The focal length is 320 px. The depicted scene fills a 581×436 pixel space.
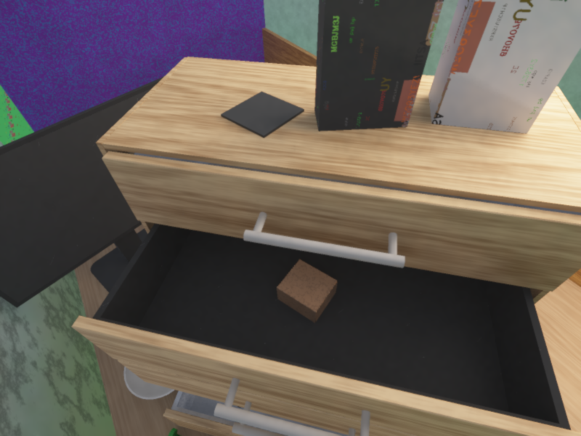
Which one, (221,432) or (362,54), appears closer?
(362,54)

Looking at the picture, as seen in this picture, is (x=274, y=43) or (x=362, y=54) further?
(x=274, y=43)

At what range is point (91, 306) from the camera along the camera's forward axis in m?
0.803

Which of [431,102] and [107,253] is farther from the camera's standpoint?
[107,253]

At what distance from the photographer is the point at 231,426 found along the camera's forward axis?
1.760ft

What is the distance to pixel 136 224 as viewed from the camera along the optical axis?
816 millimetres

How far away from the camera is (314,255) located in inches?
19.20

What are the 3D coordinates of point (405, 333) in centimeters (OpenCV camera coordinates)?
(14.6, 14.6, 40.6)

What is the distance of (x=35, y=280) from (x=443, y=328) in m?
0.786

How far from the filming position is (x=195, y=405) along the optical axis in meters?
0.643

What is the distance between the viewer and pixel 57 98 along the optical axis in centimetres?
125.6

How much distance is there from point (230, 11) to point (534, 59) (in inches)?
57.34

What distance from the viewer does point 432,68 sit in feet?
8.145

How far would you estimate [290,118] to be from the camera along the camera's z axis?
34.8 cm

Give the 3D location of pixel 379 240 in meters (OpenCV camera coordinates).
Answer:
(0.090, 0.023, 0.325)

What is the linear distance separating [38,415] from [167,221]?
2.000ft

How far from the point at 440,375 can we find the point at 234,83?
16.99 inches
